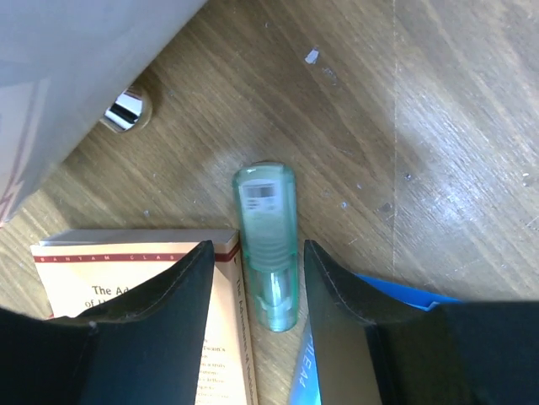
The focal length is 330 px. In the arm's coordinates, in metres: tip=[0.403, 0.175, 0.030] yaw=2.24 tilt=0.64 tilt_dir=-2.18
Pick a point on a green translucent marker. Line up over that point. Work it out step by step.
Green translucent marker: pixel (268, 245)
Spot straight below the gripper: (259, 246)
Offset right in the picture ≈ 0.005 m
Offset up in the picture ≈ 0.001 m
Picture right, in the arm's axes = (cos(yaw), sin(yaw)) = (cos(2.24), sin(2.24)) = (-0.620, 0.784)
Picture up, in the arm's axes = (-sin(yaw), cos(yaw)) = (-0.784, -0.620)
Move = offset right · picture right + offset up · picture up = 0.005 · (-0.620, 0.784) + 0.001 · (-0.784, -0.620) = (-0.004, 0.003) m
Goal = tip + move = (0.403, 0.175) + (-0.004, 0.003) = (0.399, 0.178) m
Distance to move = √((-0.004)² + 0.003²) = 0.005 m
Lined up already (within 0.02 m)? 0.005 < 0.02, so yes
